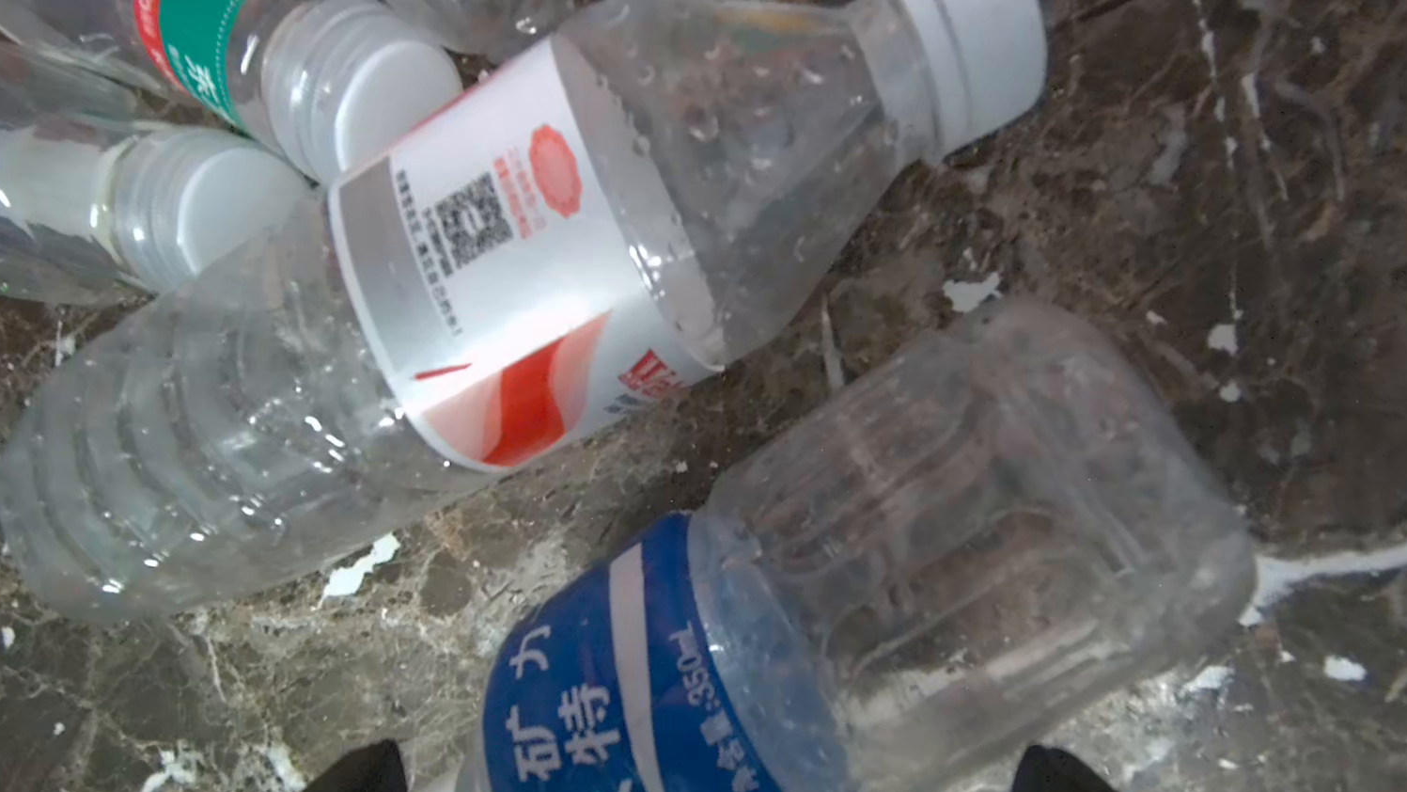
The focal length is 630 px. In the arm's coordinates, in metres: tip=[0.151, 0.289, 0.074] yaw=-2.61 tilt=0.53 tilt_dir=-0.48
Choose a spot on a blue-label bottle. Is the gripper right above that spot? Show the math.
Blue-label bottle: at (668, 708)
Where the gripper would land: (699, 769)
Error right in the image ≈ -0.005 m
Error up in the image ≈ 0.008 m
Image right, in the arm's axes = (cos(yaw), sin(yaw)) = (cos(-2.61), sin(-2.61)) = (-0.862, -0.507)
Image up, in the arm's axes = (-sin(yaw), cos(yaw)) = (0.507, -0.862)
Move = error right * image right + error up * image up = -0.005 * (-0.862, -0.507) + 0.008 * (0.507, -0.862) = (0.008, -0.004) m
New position = tip + move = (0.151, 0.289) + (0.008, -0.004) = (0.159, 0.285) m
Length of the move = sqrt(0.008^2 + (-0.004)^2) = 0.009 m
Lined up (within 0.02 m)? 0.009 < 0.02, so yes
